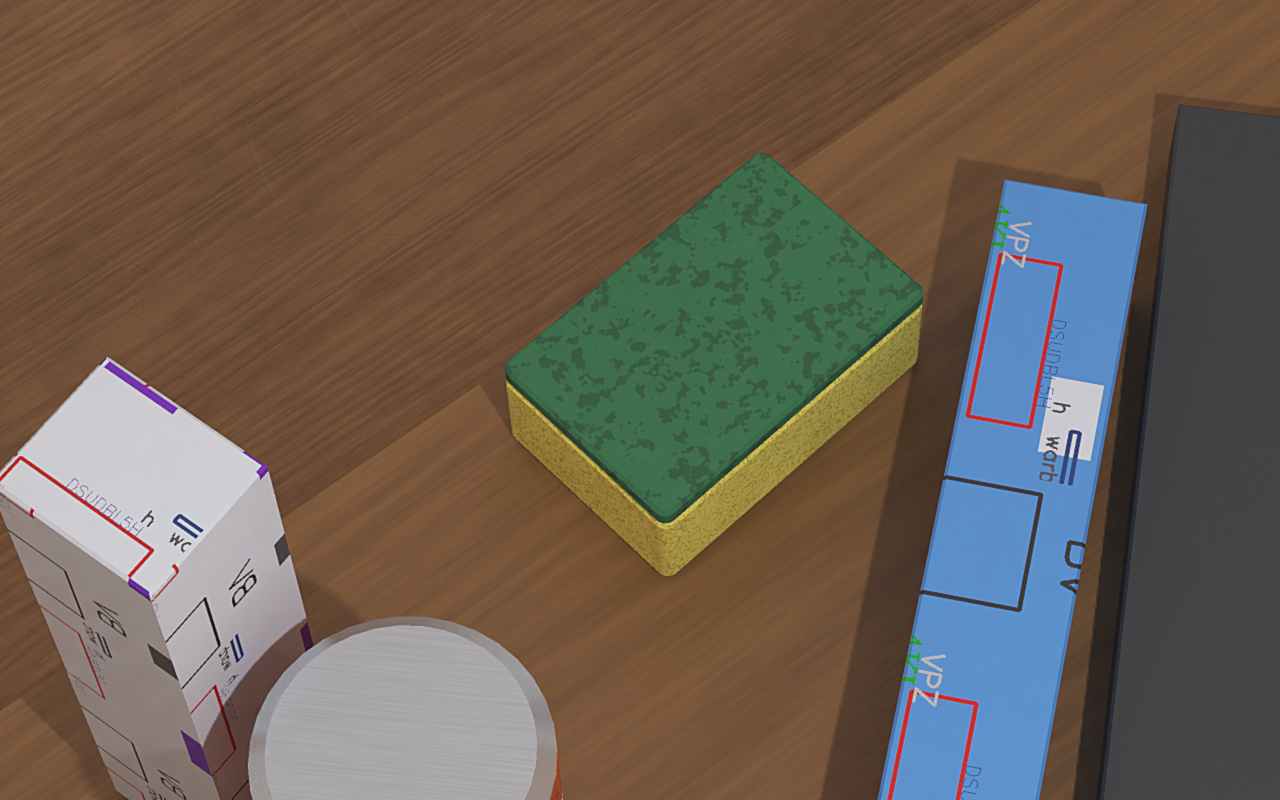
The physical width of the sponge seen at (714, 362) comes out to 6.8 cm.
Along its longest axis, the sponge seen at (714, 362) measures 9.9 cm.
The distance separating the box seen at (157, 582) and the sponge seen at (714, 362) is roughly 21.3 cm.
